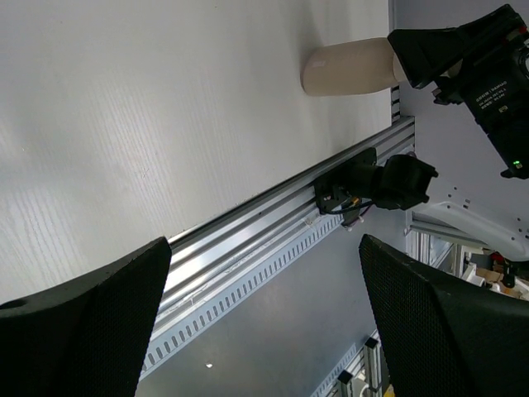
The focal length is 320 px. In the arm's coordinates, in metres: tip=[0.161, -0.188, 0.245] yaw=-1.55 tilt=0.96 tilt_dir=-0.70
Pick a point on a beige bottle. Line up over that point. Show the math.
Beige bottle: at (364, 66)
Going straight down, the gripper lands at: (99, 181)
Error right in the picture ≈ 0.319 m
Error up in the picture ≈ 0.130 m
Picture right, in the arm's axes = (cos(yaw), sin(yaw)) = (cos(-1.55), sin(-1.55)) = (0.021, -1.000)
Picture up, in the arm's axes = (-sin(yaw), cos(yaw)) = (1.000, 0.021)
Move = error right * picture right + error up * picture up = 0.319 * (0.021, -1.000) + 0.130 * (1.000, 0.021) = (0.137, -0.316) m
Goal = tip + move = (0.161, -0.188) + (0.137, -0.316) = (0.298, -0.504) m
Length of the move = sqrt(0.137^2 + (-0.316)^2) = 0.344 m
Lined up before moving (within 0.02 m)? 0.344 >= 0.02, so no
